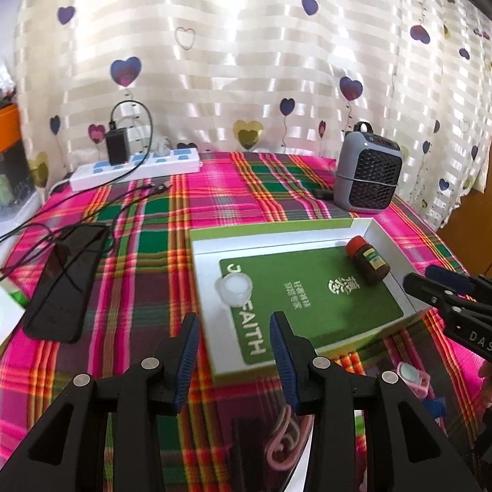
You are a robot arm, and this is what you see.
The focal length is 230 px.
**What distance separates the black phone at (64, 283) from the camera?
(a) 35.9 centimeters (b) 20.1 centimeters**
b

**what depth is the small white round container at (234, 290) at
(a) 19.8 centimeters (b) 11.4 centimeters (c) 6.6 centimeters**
a

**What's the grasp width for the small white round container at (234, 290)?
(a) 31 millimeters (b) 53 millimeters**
a

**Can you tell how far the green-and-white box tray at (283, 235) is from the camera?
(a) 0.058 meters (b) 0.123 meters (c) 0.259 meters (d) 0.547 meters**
c

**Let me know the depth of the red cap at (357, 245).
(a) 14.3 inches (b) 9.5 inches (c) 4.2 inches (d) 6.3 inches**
b

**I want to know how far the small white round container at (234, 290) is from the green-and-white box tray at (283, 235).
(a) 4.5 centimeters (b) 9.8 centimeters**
b

